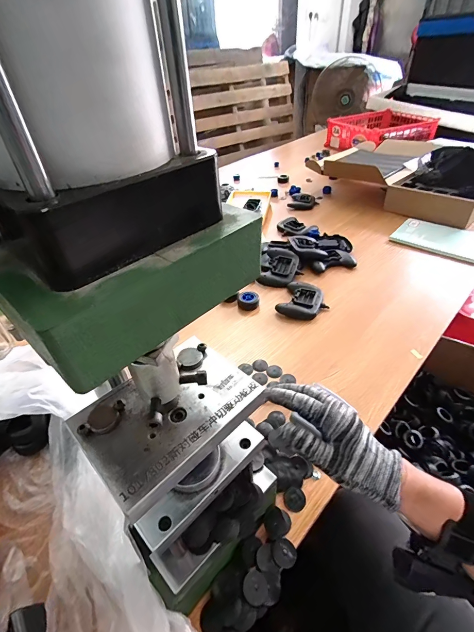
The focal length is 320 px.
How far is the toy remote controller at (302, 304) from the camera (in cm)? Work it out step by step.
Edge pixels: (274, 307), (329, 307)
Real span ≈ 13.1 cm
Span in pixels = 329 − 274 = 55 px
Depth = focal length × real span ÷ span in pixels = 320 × 13.1 ÷ 55 = 76.2 cm
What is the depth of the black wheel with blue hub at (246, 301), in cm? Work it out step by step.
Edge pixels: (236, 300), (259, 300)
Real span ≈ 5.6 cm
Span in pixels = 259 − 236 = 23 px
Depth = focal length × real span ÷ span in pixels = 320 × 5.6 ÷ 23 = 77.9 cm
